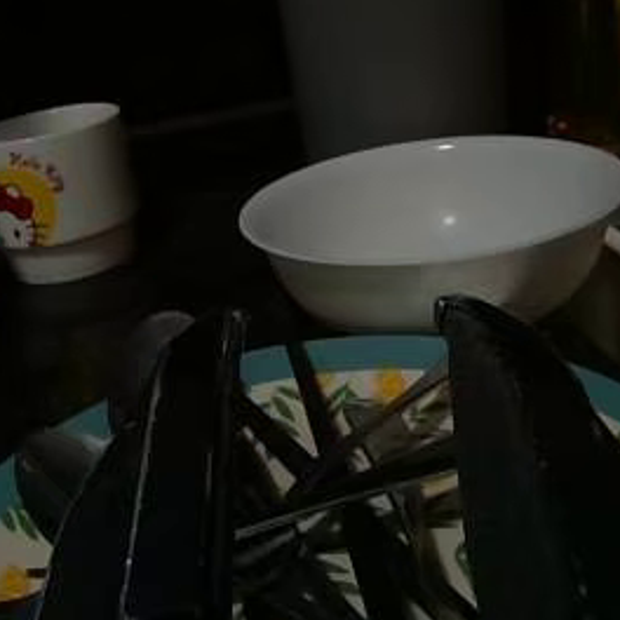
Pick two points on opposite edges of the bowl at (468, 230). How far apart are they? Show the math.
Physical span ≈ 12.4 cm
Endpoints: (266, 252), (610, 215)
Span in pixels = sqrt((610 - 266)^2 + (252 - 215)^2) = 346 px
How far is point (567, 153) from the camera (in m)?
0.418
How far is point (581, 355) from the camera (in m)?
0.342
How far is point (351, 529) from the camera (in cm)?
23.1
